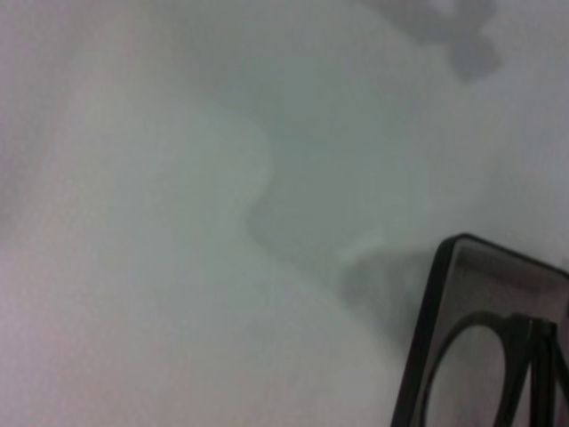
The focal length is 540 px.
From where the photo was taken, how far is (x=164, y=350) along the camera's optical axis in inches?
9.52

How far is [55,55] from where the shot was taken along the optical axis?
0.246m

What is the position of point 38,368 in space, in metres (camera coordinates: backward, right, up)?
(-0.230, -0.107, -0.065)

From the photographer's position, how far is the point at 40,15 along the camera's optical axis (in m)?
0.246

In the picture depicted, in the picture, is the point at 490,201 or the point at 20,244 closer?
the point at 20,244

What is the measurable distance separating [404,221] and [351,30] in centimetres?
10.4

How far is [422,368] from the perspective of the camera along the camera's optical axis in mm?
262

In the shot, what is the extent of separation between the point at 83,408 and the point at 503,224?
0.226 metres

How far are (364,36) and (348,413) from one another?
0.191 m

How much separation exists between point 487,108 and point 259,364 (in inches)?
7.25

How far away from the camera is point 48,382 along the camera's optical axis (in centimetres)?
23.0

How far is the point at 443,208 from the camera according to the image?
0.936 feet

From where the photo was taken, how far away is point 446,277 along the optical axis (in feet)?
0.877

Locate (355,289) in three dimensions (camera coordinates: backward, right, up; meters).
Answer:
(-0.268, 0.032, -0.037)

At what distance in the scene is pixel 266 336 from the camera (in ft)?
0.832

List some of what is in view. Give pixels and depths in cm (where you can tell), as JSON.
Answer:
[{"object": "case", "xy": [426, 332], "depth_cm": 26.7}, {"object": "glasses", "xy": [471, 378]}]

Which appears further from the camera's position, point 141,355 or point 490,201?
point 490,201
